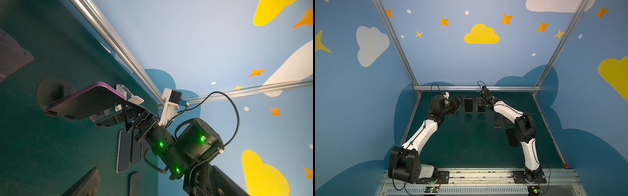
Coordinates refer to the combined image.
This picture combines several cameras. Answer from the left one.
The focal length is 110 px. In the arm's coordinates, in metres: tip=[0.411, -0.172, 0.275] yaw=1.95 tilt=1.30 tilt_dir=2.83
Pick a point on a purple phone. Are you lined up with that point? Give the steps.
Purple phone: pixel (84, 101)
Going straight down, the gripper lands at: (14, 165)
Offset right in the picture ≈ 0.024 m
Offset up in the picture ≈ 0.100 m
Picture right, in the arm's axes = (cos(yaw), sin(yaw)) = (cos(1.95), sin(1.95)) = (-0.370, 0.929)
Picture up, in the arm's axes = (-sin(yaw), cos(yaw)) = (-0.929, -0.370)
Move = offset right · picture right + offset up · picture up = 0.024 · (-0.370, 0.929) + 0.100 · (-0.929, -0.370) = (-0.102, -0.015) m
Goal = tip + move = (0.411, -0.172) + (-0.102, -0.015) = (0.309, -0.187) m
Distance to move = √((-0.102)² + (-0.015)²) = 0.103 m
Lined up (within 0.02 m)? 0.103 ≥ 0.02, so no
